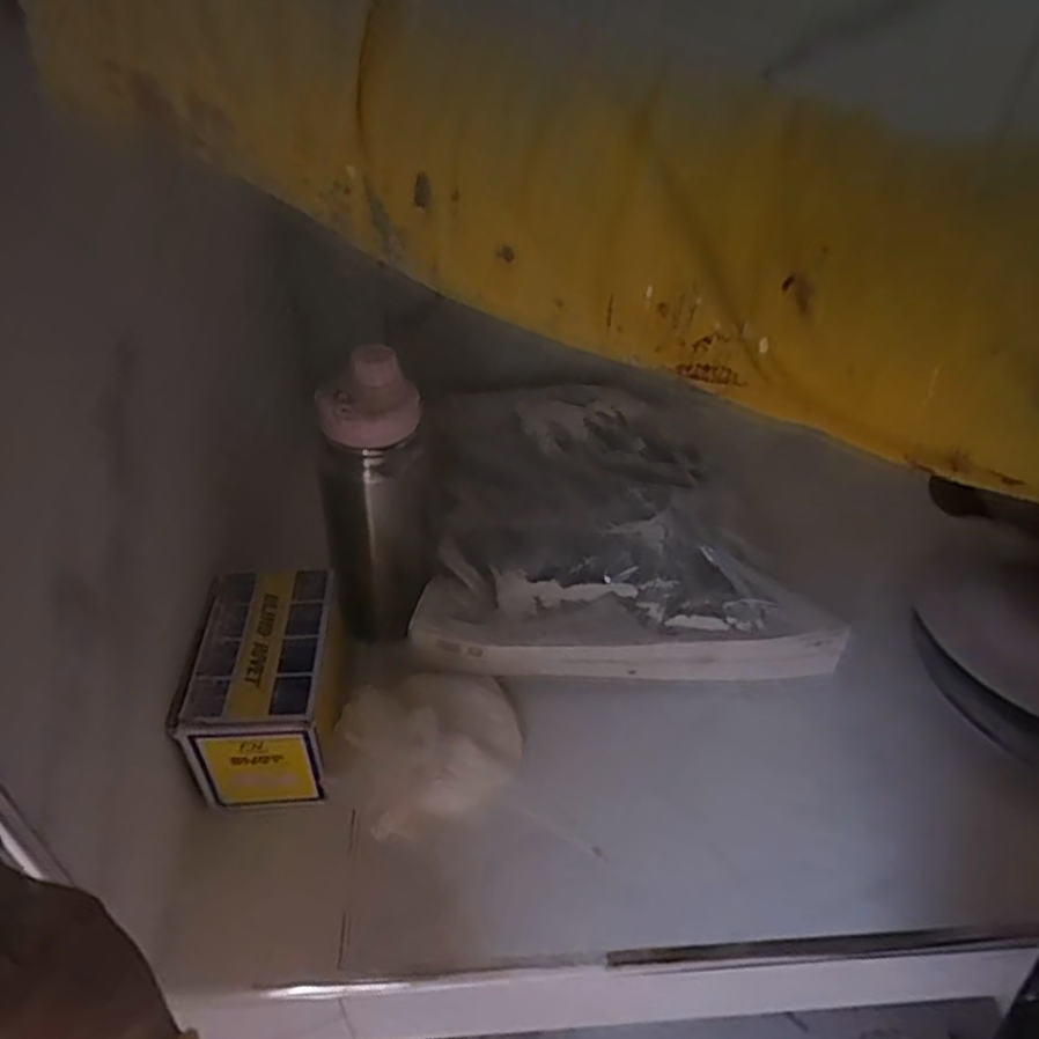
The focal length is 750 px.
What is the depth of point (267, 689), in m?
0.485
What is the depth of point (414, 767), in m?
0.484
